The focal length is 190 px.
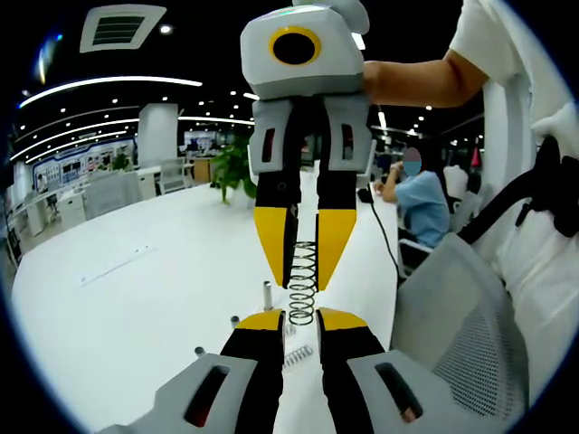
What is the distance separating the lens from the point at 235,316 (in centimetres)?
20.7

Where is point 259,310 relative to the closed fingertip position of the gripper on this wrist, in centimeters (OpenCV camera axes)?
(-6.6, 9.1, 17.6)

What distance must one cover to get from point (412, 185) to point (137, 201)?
1770mm

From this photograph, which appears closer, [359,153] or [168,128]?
[359,153]

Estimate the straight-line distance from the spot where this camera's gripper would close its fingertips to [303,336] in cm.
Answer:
17.3

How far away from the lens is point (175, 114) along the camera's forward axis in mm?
4100

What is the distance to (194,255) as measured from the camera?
0.421 m

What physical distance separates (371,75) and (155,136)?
227.78 inches

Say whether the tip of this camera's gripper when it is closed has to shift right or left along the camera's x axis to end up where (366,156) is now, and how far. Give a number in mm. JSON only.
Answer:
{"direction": "right", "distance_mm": 38}

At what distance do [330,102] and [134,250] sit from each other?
1.911 feet

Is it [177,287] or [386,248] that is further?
[386,248]

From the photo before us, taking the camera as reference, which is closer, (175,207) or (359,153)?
(359,153)

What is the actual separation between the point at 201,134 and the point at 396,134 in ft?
19.767

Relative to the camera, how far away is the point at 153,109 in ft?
11.421

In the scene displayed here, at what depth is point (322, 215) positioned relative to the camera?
0.345 feet

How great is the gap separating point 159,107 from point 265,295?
601.9 cm

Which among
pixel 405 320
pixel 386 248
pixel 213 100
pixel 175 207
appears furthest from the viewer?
pixel 213 100

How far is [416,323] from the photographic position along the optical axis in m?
0.236

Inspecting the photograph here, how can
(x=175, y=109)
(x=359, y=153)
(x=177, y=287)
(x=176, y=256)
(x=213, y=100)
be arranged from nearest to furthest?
(x=359, y=153) < (x=177, y=287) < (x=176, y=256) < (x=175, y=109) < (x=213, y=100)

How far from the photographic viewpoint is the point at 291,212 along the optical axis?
0.113 m

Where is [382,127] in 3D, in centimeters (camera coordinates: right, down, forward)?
(263.8, -290.0, 499.5)

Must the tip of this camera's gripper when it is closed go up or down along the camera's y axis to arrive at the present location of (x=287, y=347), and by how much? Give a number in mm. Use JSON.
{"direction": "down", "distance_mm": 119}

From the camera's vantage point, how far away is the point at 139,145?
367.8 cm

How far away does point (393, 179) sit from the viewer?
1.009 m

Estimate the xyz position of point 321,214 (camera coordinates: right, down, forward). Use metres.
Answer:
(0.014, -0.003, 0.105)

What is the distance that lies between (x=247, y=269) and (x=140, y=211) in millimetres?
693

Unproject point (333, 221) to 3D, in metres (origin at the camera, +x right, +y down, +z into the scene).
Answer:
(0.020, 0.000, 0.103)
